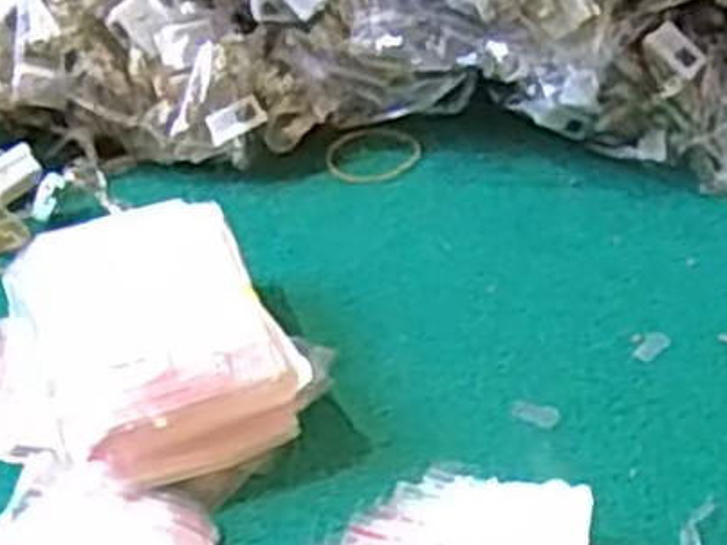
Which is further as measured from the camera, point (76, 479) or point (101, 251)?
point (101, 251)

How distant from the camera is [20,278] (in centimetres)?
46.9

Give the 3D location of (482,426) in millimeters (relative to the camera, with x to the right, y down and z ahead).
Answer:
(43, 55, 435)

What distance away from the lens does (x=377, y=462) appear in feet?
1.392

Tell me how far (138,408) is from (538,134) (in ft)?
0.855

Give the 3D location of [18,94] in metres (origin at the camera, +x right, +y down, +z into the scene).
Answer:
(-0.153, -0.078, 0.563)

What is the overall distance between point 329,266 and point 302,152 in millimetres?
84

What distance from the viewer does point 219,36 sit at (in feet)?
1.860

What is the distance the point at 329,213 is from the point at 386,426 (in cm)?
13.7

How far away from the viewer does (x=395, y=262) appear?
0.517 m

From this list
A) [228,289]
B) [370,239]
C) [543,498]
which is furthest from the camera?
[370,239]

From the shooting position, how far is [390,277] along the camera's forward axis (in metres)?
0.508

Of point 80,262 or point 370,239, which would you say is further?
point 370,239

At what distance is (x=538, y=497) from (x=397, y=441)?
0.065 m

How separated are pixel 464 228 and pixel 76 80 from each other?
18.4 centimetres

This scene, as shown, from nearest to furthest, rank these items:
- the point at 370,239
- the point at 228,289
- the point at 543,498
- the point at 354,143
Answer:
the point at 543,498 < the point at 228,289 < the point at 370,239 < the point at 354,143

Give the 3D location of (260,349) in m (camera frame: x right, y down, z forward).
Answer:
(-0.035, 0.026, 0.415)

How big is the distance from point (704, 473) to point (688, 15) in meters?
0.225

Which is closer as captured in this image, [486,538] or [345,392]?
[486,538]

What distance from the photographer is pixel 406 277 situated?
0.508m

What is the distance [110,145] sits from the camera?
0.582m

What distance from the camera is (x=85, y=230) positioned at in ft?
1.563

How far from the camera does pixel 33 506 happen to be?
400mm
